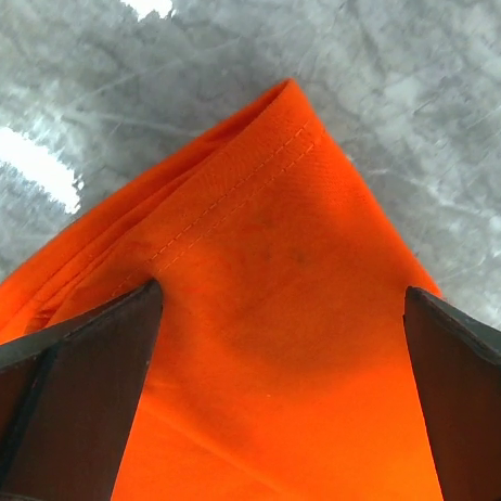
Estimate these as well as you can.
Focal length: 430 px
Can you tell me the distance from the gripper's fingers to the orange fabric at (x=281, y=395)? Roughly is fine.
I'd put it at 5 centimeters.
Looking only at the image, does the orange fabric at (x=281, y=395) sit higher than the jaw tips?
No.
